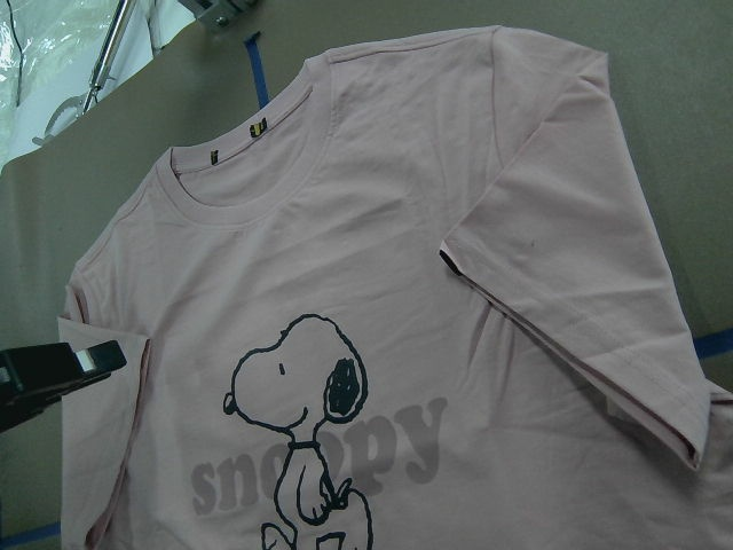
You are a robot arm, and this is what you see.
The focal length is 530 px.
Query: Which one is deeper in the image, the spot at column 186, row 251 or the spot at column 383, row 299? Answer in JSON.
Result: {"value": "spot at column 186, row 251"}
Query: Going by depth from the camera, is the spot at column 253, row 221 the nearer one relative to the spot at column 430, row 235? Answer in JSON.
Result: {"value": false}
Query: how far apart the spot at column 103, row 207 and the spot at column 148, row 183
(Unit: inches) Answer in JSON.
Result: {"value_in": 2.5}
Query: Estimate depth: the spot at column 507, row 196. (Unit: inches) Answer in JSON.
Result: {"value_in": 12.3}
Query: is the camera less than 10 in away from the spot at column 148, row 183
Answer in JSON.
Result: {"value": false}
Query: What's the range from the camera to the spot at column 103, row 207? (Unit: inches) Answer in JSON.
Result: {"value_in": 20.2}
Query: What's the length of the vector from the spot at column 186, row 251 to the spot at column 383, row 299? (Unit: inches) Answer in JSON.
Result: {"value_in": 7.6}
